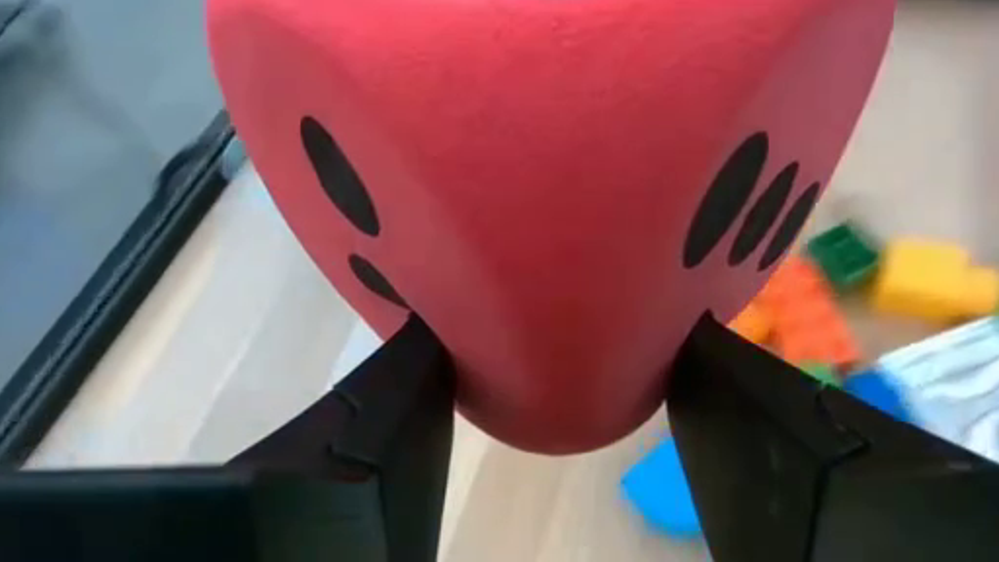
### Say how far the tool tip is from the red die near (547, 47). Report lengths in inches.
2.6

